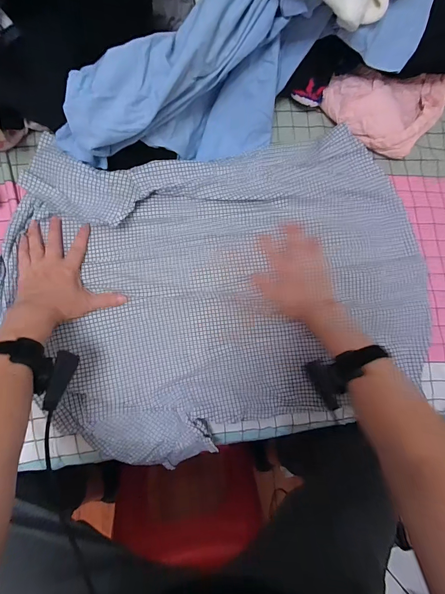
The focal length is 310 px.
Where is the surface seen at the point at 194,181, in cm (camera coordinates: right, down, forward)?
(-4.7, -19.6, 51.7)

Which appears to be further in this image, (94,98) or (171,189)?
(171,189)

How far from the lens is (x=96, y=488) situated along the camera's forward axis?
79.1 centimetres

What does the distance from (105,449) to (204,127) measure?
0.562m

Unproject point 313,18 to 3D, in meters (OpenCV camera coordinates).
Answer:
(0.134, -0.413, 0.448)

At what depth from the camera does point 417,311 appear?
0.547m

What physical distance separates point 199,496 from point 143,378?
70.4 cm

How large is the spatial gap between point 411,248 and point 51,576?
2.446 ft

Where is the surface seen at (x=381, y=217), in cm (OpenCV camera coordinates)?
(28.7, -14.5, 56.1)

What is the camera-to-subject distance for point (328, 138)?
1.808 feet

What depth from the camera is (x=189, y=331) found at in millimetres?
525

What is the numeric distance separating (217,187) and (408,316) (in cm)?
39.9

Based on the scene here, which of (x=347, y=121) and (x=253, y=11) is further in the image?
(x=347, y=121)

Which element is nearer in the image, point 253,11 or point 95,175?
point 253,11

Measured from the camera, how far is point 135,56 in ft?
1.254

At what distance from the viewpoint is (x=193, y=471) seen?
1.024 m

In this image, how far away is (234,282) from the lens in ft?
1.781

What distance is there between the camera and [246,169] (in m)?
0.541

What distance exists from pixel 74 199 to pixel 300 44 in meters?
0.433

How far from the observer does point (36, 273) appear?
47.0cm

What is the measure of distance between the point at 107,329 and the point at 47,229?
0.640ft
